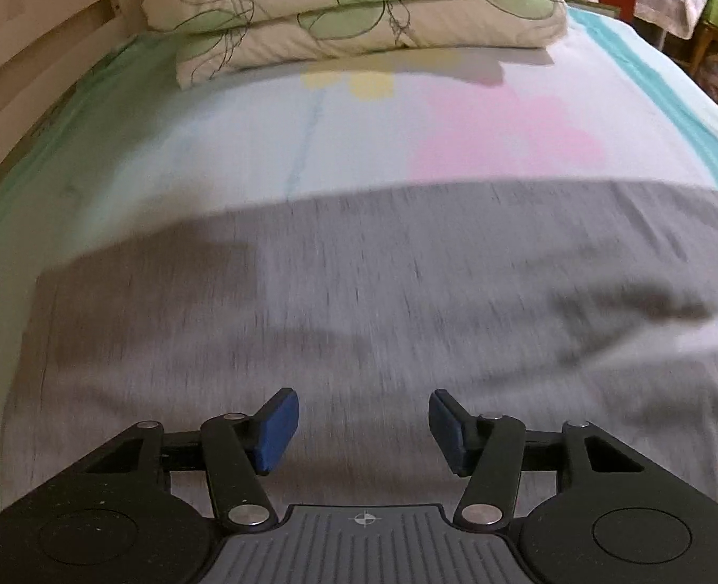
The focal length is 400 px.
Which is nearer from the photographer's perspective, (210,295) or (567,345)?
(567,345)

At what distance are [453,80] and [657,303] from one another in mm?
374

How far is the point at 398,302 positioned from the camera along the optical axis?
27.6 cm

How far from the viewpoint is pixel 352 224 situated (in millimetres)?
322

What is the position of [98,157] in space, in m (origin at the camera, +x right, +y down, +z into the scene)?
(-0.368, -0.197, 0.450)

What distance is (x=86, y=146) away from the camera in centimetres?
47.6

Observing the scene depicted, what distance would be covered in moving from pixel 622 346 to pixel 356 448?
0.202 meters

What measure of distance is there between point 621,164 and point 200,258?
0.443 m

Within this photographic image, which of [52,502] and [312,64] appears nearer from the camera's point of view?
[52,502]

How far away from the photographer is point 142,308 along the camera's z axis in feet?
0.953

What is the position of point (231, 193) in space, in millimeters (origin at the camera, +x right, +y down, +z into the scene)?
(-123, -95, 360)

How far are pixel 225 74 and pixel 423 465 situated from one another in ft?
2.020

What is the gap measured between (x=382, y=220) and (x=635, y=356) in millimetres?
227

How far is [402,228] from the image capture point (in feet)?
1.037

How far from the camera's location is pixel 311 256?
1.004ft

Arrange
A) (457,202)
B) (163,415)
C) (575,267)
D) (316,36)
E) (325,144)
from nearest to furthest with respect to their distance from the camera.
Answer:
1. (163,415)
2. (575,267)
3. (457,202)
4. (325,144)
5. (316,36)

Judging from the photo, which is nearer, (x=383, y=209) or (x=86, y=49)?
(x=383, y=209)

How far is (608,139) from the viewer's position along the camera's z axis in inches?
15.06

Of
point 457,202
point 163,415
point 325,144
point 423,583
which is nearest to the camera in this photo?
point 423,583

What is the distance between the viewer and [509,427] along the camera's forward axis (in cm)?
9.2

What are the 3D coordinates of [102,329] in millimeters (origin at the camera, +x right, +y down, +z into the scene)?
(-216, 28, 281)

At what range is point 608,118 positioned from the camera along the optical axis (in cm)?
41.0

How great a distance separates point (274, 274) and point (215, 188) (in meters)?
0.139
